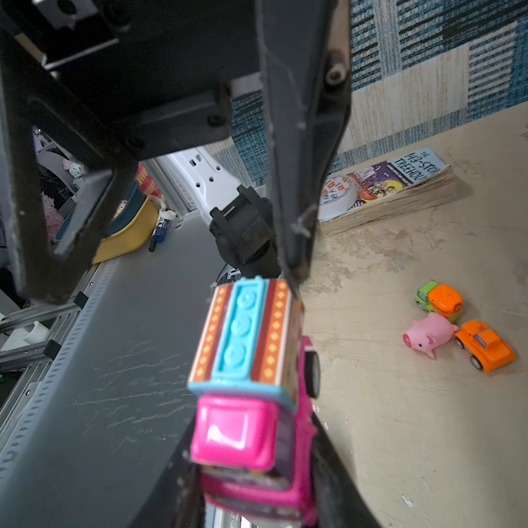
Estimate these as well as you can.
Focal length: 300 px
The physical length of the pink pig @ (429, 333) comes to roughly 4 centimetres.
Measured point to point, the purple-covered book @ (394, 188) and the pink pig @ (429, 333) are 24 centimetres apart.
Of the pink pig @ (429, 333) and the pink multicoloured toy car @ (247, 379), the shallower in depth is the pink multicoloured toy car.
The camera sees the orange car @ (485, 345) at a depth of 27 centimetres.
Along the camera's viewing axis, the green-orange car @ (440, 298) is 31 centimetres out.
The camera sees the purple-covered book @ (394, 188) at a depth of 46 centimetres.
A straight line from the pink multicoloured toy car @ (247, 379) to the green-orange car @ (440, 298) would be 31 centimetres long.
